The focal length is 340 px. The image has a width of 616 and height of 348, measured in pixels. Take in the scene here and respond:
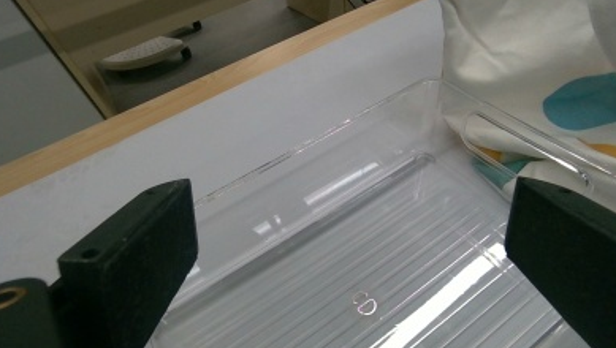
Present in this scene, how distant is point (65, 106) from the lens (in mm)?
1229

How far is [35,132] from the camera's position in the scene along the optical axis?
48.25 inches

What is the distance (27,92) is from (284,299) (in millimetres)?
1342

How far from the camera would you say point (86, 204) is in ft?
1.07

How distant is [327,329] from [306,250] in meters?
0.06

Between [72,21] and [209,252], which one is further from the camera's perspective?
[72,21]

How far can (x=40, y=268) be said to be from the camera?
28.3 centimetres

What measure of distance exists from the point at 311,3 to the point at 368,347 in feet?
6.29

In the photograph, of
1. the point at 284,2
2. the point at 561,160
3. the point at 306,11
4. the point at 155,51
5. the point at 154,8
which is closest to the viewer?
the point at 561,160

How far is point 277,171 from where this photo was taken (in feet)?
1.03

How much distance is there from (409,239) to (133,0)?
1.34 meters

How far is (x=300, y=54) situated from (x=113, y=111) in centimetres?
124.9

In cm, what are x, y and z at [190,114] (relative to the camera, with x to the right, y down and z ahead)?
(-13.4, -6.8, 39.7)

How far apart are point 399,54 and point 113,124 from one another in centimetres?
37.0

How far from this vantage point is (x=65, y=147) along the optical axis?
0.42 meters

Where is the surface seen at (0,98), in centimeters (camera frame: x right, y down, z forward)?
(-99.0, -24.3, 111.8)

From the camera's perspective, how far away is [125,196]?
324 millimetres

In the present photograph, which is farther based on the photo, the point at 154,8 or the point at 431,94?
the point at 154,8

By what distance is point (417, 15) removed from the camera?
473mm

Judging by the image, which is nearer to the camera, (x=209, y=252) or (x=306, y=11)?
(x=209, y=252)

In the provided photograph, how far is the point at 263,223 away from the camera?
0.902 ft

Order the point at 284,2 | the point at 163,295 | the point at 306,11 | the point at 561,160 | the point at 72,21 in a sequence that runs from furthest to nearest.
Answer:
the point at 284,2, the point at 306,11, the point at 72,21, the point at 561,160, the point at 163,295

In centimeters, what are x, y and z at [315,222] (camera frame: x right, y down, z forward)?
(0.6, 3.7, 26.7)
